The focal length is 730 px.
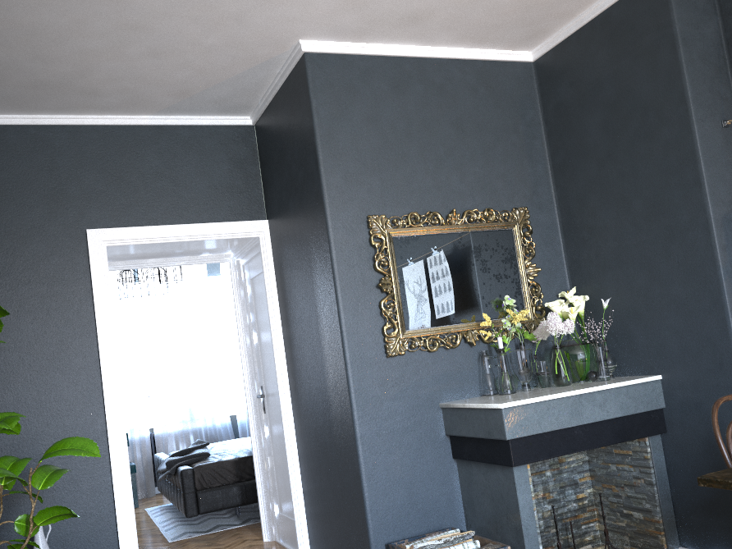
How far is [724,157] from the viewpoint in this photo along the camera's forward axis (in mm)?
3502

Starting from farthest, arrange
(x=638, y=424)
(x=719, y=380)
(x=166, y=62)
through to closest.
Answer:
(x=166, y=62) > (x=638, y=424) > (x=719, y=380)

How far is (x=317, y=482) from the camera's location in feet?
14.4

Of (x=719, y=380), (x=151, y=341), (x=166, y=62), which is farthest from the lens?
(x=151, y=341)

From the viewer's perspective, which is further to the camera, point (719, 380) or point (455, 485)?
point (455, 485)

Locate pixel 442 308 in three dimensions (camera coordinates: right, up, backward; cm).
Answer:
(42, -19, -402)

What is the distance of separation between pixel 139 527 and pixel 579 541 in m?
4.39

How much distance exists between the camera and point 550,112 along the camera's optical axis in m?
4.44

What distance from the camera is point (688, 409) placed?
3.62 metres

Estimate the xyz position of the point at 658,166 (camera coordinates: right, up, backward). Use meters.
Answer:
(1.48, 0.55, -3.68)

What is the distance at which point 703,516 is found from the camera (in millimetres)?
3577

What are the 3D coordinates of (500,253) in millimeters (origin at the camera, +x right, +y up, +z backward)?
(784, 123, -4219)

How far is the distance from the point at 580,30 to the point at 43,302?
349 centimetres

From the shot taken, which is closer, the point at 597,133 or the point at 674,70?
the point at 674,70

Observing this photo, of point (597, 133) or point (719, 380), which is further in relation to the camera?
point (597, 133)

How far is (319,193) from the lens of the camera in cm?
393

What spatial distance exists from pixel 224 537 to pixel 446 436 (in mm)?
2800

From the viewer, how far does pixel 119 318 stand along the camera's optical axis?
876 centimetres

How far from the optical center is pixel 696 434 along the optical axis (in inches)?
141

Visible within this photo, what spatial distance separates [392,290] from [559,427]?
1.11 metres

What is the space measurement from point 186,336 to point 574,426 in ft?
21.1

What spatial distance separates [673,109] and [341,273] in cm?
184

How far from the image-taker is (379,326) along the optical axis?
388 centimetres
